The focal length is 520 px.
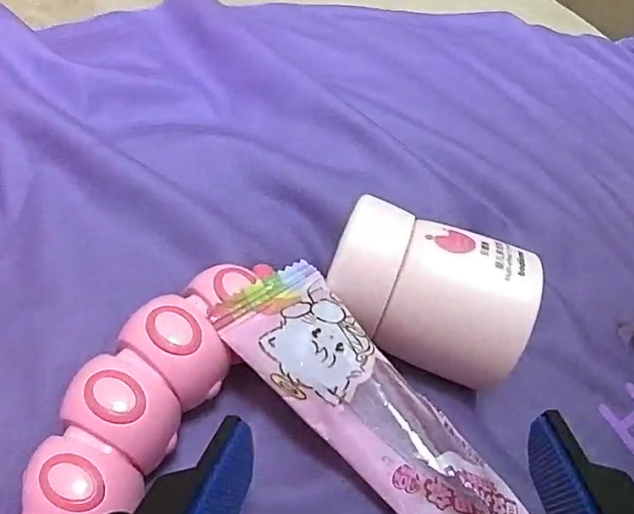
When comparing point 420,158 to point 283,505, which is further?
point 420,158

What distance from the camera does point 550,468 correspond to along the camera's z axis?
0.311ft

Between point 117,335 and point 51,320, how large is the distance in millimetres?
23

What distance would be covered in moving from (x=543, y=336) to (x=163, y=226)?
0.15m

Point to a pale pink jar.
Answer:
(436, 290)

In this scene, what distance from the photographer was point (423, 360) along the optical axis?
0.16 meters

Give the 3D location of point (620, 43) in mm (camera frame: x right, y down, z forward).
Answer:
(470, -357, 677)

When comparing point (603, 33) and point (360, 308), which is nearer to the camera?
point (360, 308)

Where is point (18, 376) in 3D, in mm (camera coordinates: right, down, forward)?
(-91, 33, 135)

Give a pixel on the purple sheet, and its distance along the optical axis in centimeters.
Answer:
(308,139), 24.5 centimeters

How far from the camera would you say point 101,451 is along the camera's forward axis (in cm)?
11.2

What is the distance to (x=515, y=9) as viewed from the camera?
0.60 m

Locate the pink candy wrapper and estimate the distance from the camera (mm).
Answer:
(384,425), 135 mm

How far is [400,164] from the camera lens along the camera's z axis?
24.4 cm

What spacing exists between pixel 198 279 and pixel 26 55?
17.3 cm

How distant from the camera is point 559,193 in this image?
271 mm

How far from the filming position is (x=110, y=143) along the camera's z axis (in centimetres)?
20.7

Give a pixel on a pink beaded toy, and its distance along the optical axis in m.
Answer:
[122,400], 0.121 m

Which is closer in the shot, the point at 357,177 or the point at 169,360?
the point at 169,360

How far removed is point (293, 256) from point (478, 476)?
10.3 centimetres

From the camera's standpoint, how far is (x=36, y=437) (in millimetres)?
124
